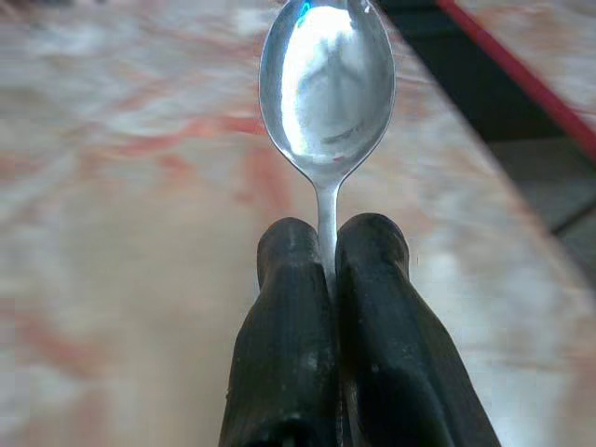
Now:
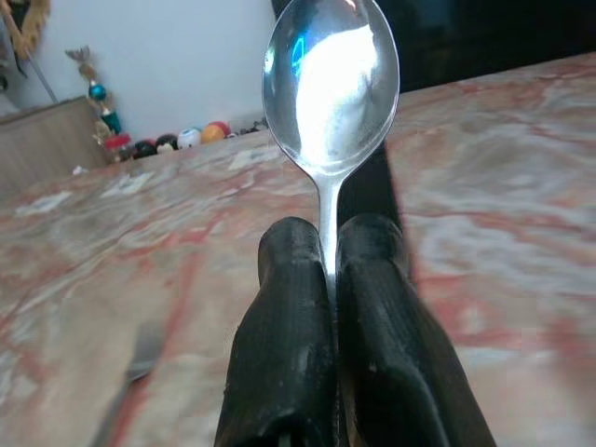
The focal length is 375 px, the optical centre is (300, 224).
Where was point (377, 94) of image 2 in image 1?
moved
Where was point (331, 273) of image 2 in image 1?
moved
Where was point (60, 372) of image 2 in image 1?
[116, 354]
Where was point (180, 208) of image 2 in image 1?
[186, 79]
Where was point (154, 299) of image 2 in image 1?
[230, 222]
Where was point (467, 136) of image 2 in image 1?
[582, 21]
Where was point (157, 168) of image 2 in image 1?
[107, 18]
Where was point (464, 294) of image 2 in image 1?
out of view
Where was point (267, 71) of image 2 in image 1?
moved
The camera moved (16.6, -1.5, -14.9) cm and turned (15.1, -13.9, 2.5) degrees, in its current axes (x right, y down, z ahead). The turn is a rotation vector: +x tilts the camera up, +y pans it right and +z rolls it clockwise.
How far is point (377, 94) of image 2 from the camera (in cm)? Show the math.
Same point in image 1: it moved, so can't triangulate
Depth ≈ 11.1 cm
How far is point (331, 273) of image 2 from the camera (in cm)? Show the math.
Same point in image 1: it moved, so can't triangulate
Depth ≈ 9.2 cm
